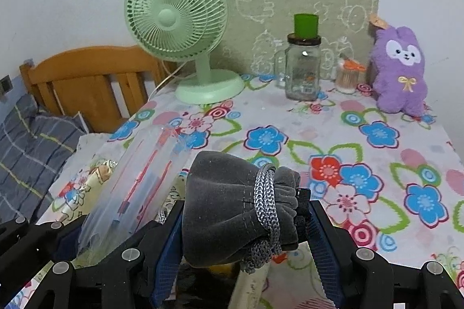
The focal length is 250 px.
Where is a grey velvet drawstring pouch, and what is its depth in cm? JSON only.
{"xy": [234, 208], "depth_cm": 10.0}
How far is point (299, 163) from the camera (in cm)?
37.9
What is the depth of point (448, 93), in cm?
54.2
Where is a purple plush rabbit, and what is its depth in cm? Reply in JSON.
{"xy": [400, 72], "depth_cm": 45.0}
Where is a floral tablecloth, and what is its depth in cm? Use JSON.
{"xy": [370, 189], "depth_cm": 32.5}
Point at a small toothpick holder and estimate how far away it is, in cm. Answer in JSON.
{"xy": [346, 76], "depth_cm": 53.5}
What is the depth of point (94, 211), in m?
0.114
